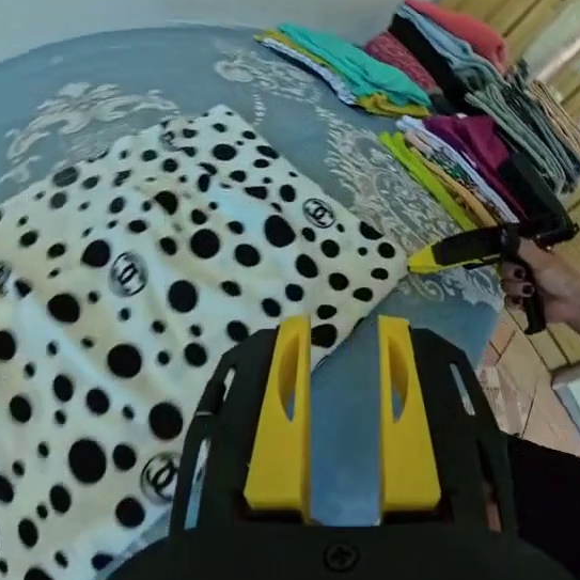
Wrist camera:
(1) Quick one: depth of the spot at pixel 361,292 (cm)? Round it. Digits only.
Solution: 37
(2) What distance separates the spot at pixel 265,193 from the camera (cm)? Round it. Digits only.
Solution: 39
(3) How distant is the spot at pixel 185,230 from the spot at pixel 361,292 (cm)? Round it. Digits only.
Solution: 22
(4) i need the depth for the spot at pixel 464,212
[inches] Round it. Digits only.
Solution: 24
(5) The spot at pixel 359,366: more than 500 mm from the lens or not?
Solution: No.
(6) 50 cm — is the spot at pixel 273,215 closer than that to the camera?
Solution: Yes.
